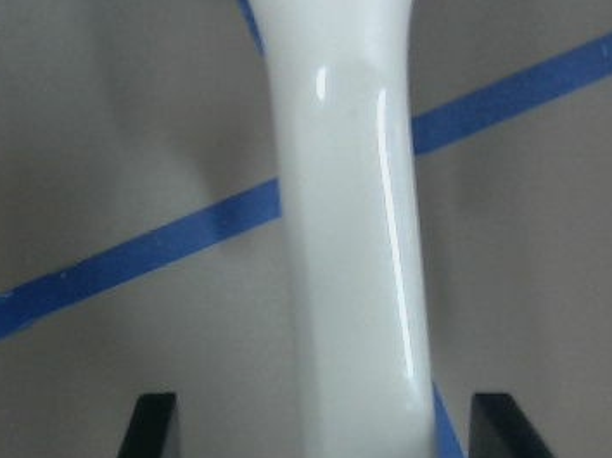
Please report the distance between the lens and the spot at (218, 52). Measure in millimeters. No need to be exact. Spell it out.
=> One hundred eighty-eight millimetres
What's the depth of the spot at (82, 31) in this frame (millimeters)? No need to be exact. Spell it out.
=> One hundred eighty-three millimetres
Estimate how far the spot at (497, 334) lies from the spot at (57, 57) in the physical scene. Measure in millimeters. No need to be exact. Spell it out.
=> One hundred thirty-four millimetres
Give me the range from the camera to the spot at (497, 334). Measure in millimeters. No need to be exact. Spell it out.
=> Two hundred twenty-two millimetres
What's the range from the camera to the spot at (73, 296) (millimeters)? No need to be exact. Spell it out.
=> Two hundred four millimetres
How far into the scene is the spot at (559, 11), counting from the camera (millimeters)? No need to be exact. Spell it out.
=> One hundred ninety-four millimetres
